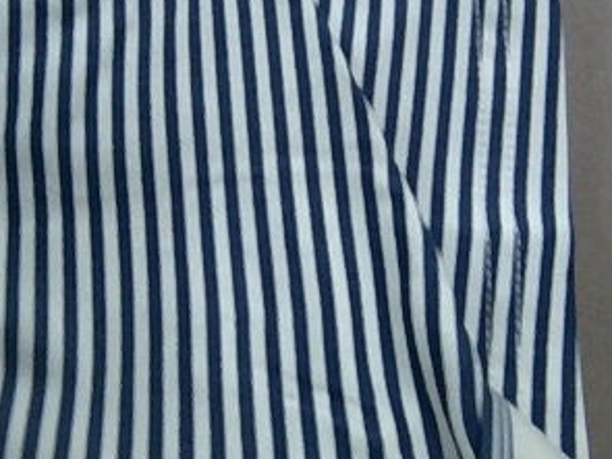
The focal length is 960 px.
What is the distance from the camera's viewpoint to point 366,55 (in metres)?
0.230

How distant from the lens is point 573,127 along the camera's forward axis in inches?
9.31

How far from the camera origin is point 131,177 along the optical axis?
215 mm

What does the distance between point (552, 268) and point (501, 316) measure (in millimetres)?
16

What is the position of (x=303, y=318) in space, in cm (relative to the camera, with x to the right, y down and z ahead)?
(-0.1, 1.9, 20.7)

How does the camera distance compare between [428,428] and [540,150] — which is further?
[540,150]

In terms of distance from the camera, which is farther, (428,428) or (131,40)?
(131,40)

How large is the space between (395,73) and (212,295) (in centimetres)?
6.9

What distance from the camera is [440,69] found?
231mm

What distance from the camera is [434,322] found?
205 mm

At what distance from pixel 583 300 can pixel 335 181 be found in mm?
63

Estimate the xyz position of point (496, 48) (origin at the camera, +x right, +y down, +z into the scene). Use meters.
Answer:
(0.045, -0.043, 0.233)

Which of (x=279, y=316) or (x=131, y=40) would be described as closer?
(x=279, y=316)

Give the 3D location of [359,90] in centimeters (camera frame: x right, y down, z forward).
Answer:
(1.2, -3.2, 22.2)

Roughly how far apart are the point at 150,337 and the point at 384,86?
80 millimetres

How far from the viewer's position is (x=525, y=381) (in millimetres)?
207

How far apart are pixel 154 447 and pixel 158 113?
0.248 ft

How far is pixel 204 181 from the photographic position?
0.707 ft

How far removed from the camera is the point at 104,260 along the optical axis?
0.210 m

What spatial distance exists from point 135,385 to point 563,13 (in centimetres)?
14.0

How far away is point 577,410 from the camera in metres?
0.208
